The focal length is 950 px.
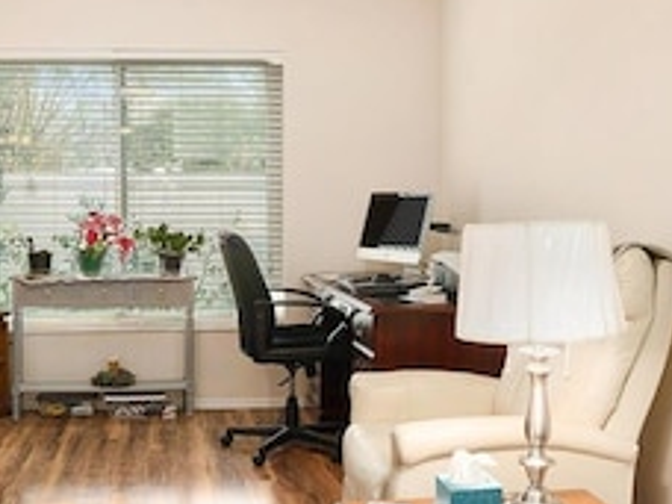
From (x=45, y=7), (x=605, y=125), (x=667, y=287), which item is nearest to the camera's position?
(x=667, y=287)

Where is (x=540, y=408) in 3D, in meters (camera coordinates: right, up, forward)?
(0.45, -0.35, 2.25)

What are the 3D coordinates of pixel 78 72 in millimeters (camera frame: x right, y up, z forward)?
(-1466, 1019, 5180)

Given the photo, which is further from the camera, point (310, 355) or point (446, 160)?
point (446, 160)

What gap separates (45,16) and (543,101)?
2.78m

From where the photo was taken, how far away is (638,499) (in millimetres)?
3234

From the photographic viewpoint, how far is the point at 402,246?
14.9ft

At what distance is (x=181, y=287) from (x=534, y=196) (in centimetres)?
189

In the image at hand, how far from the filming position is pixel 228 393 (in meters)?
5.36

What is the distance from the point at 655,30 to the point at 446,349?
4.59 ft

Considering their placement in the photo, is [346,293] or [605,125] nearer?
[605,125]

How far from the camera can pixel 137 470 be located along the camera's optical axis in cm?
411

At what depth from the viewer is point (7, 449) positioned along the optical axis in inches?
173

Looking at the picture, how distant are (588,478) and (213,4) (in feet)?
11.5

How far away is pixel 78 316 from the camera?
5.27 meters

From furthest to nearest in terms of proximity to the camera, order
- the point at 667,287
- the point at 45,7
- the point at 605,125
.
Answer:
the point at 45,7 > the point at 605,125 > the point at 667,287

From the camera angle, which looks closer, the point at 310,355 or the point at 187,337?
the point at 310,355

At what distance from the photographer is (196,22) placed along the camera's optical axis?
5.21m

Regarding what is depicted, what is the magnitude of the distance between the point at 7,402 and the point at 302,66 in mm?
2474

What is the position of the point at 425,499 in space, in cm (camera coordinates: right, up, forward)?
(22, -63, 252)

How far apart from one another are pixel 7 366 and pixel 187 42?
205cm

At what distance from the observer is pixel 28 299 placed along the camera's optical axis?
474cm

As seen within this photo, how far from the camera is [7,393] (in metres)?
5.07
